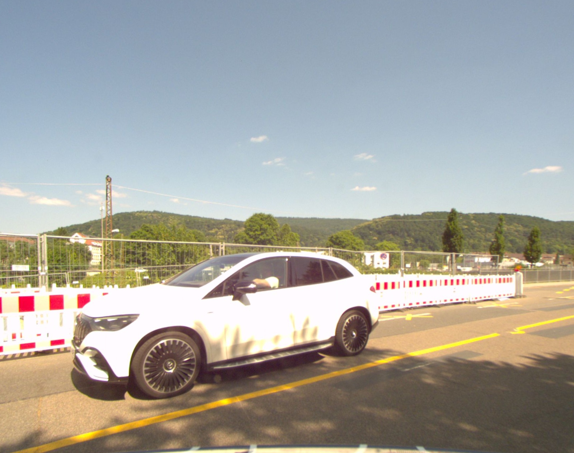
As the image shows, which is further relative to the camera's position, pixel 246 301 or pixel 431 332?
pixel 431 332

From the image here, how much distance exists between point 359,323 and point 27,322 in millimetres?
5105

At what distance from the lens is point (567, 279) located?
117 ft

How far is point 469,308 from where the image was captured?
494 inches

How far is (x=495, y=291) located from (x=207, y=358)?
1475cm

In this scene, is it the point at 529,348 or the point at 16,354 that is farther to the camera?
the point at 529,348

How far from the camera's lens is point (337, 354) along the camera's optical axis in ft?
15.8

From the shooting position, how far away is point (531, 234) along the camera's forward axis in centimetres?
3628

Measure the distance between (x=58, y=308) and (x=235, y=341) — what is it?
3.17m

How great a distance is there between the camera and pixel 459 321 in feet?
30.6

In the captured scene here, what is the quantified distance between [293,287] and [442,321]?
255 inches

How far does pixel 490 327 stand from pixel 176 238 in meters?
19.6

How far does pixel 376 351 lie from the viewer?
537cm

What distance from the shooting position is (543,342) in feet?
23.3

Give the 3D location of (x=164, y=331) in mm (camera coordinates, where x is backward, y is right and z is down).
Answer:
(-3196, -1312, 1105)

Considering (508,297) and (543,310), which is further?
(508,297)

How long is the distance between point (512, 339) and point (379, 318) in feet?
12.5

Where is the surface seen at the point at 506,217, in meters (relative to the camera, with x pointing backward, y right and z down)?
(-31.87, 19.30, -0.55)

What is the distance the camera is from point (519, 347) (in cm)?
661

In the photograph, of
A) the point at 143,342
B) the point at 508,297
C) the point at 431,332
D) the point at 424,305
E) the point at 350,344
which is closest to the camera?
the point at 143,342

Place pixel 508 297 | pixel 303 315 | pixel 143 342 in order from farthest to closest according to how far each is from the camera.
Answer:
pixel 508 297, pixel 303 315, pixel 143 342

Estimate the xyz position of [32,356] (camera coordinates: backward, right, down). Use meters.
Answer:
(-4.32, -3.90, 1.94)

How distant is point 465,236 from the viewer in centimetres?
2745
